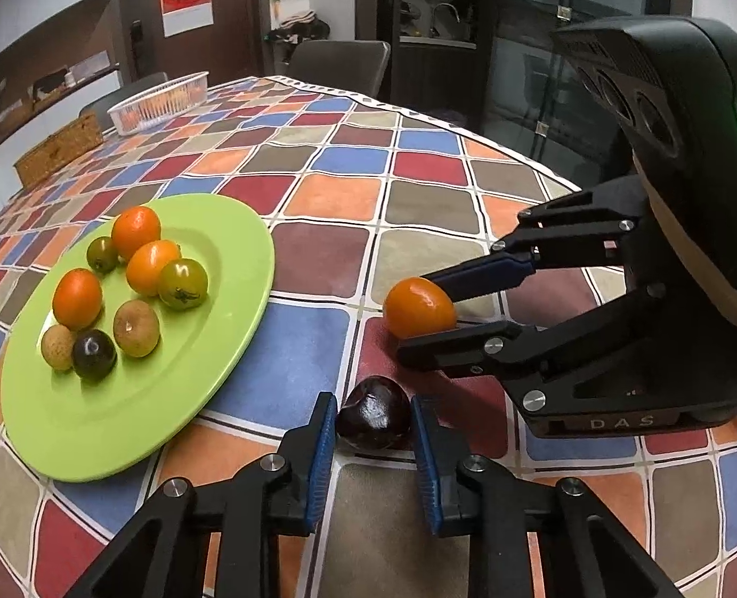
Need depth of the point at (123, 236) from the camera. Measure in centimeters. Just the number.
17.6
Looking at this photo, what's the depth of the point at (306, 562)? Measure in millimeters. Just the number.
90
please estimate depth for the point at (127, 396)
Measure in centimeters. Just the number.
12.7
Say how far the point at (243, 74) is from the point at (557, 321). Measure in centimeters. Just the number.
250.6
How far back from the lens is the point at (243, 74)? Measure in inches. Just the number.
71.0
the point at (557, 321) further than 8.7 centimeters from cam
Yes.
